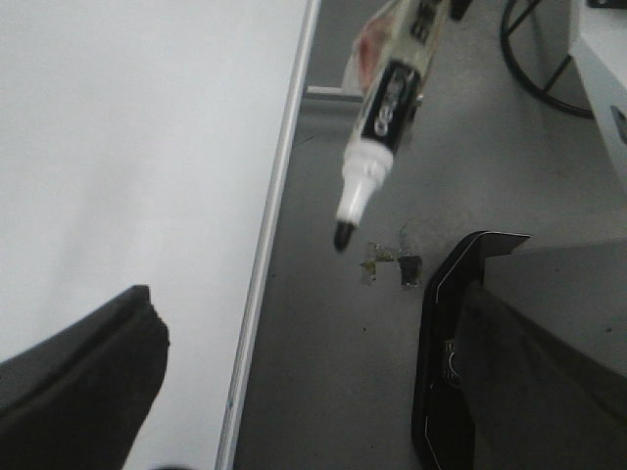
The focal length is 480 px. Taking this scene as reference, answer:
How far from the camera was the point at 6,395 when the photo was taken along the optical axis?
0.065m

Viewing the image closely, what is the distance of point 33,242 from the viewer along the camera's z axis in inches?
11.31

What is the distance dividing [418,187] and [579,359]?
109.5 cm

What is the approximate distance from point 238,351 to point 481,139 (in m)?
0.951

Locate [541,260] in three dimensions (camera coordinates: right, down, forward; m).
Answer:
(0.325, 0.068, 0.694)

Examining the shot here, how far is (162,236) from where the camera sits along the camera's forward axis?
354mm

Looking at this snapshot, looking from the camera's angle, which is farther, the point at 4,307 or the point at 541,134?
the point at 541,134

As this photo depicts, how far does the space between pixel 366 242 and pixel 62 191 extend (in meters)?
0.864

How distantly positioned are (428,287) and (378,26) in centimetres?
93.2

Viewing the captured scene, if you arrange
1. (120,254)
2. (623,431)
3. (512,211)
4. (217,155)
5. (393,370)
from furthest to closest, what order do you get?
1. (512,211)
2. (393,370)
3. (217,155)
4. (120,254)
5. (623,431)

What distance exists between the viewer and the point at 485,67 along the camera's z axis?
123.3 centimetres

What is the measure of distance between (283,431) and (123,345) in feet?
3.362

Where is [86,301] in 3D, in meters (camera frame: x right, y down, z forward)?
(-0.145, 0.056, 0.309)

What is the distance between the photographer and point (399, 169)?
1.172 metres

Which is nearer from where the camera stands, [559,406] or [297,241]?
[559,406]

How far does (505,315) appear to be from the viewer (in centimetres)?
9.4

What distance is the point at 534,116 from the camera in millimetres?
1176

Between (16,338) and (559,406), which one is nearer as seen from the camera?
(559,406)

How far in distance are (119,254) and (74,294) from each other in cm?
3.8

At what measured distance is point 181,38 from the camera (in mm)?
376

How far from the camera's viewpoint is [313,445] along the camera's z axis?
3.284ft

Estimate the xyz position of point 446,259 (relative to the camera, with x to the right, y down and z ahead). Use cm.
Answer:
(28.5, 10.1, 103.8)

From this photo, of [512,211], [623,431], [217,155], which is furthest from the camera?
[512,211]
